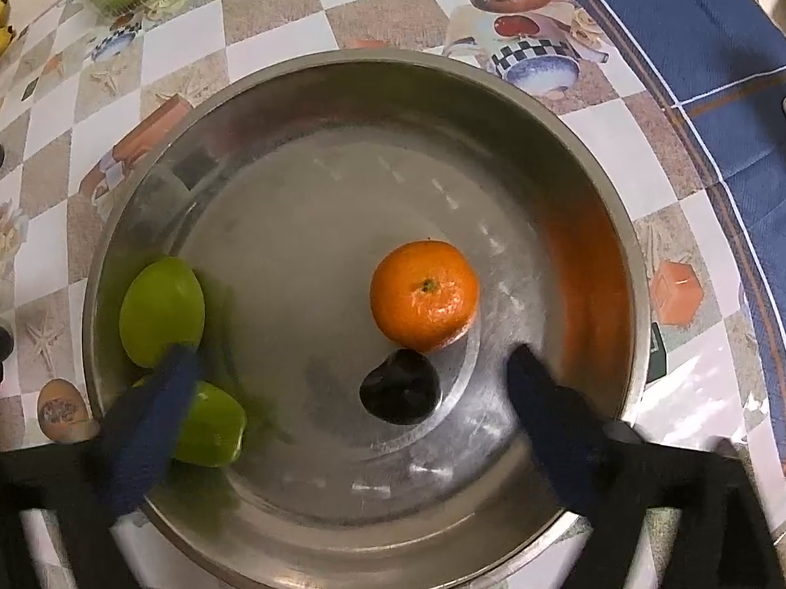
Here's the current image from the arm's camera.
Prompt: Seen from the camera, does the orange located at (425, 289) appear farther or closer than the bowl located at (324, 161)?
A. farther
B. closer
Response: B

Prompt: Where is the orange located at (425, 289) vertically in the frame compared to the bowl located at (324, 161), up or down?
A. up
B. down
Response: B

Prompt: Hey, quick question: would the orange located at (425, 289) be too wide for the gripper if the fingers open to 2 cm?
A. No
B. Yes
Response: B

